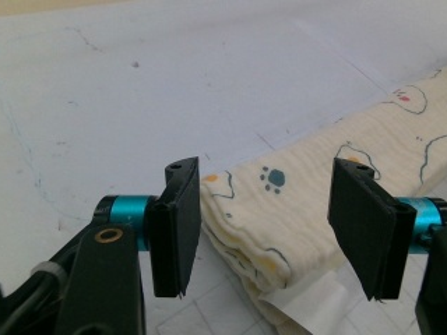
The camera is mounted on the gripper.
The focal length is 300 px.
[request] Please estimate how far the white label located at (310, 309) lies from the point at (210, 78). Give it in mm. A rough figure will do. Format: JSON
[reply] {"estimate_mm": 180}
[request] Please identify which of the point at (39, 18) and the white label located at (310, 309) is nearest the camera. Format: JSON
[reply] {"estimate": "white label located at (310, 309)"}
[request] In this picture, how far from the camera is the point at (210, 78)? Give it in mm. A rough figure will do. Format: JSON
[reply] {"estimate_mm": 243}
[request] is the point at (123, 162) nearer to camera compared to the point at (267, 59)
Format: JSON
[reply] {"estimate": true}
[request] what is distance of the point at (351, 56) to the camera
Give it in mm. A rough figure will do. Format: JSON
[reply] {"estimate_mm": 305}
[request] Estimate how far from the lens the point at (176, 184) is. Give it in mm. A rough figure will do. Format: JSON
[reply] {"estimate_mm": 82}
